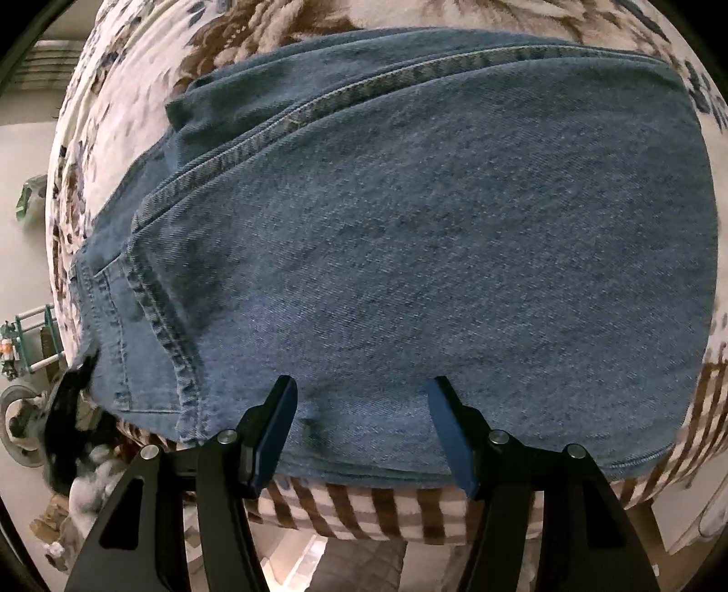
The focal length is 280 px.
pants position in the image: column 432, row 227
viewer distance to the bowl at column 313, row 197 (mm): Bowl not visible.
